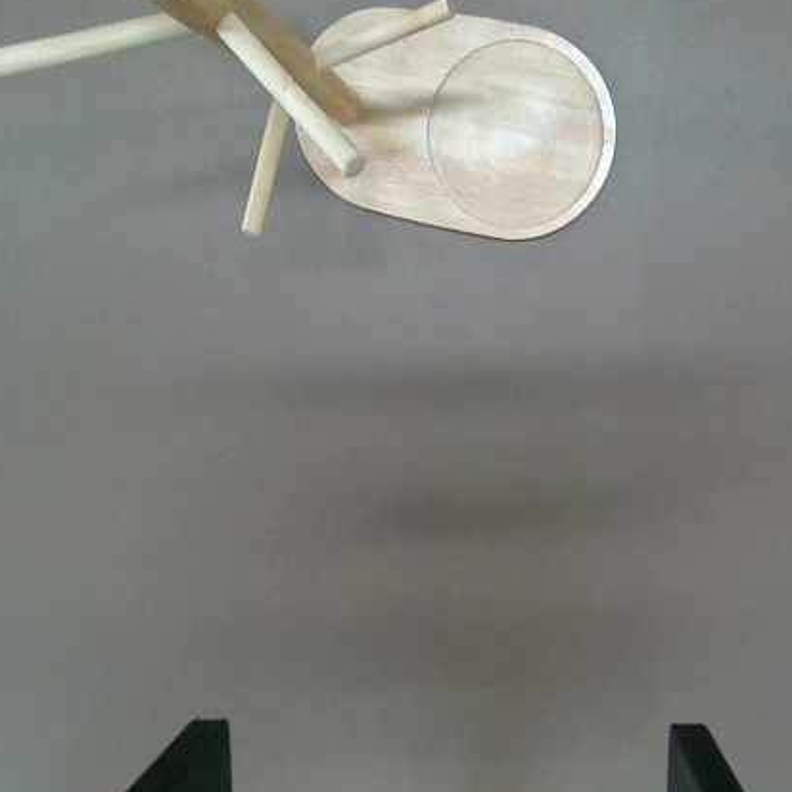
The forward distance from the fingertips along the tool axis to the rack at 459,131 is 35.6 centimeters.
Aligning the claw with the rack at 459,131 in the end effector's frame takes 1.8 centimeters to the left and 24.9 centimeters up.
